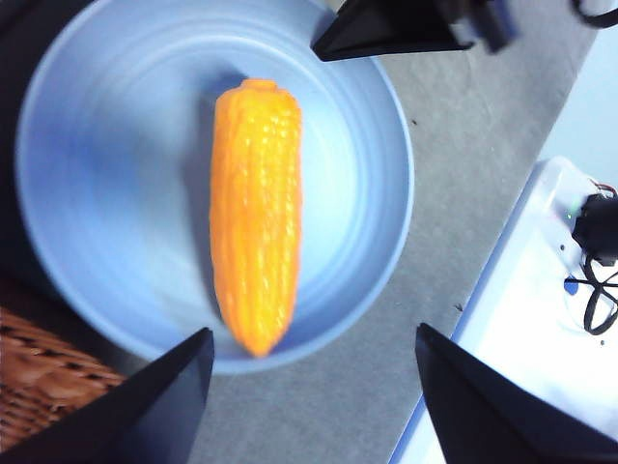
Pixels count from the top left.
What lateral offset separates the corn at pixel (x=255, y=210) from the gripper's fingertips? No need to be exact.

To line the gripper up with the corn at pixel (x=255, y=210), it needs to move 3 centimeters to the left.

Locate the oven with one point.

I don't see the oven anywhere in the frame.

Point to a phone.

This image doesn't seem to have a phone in it.

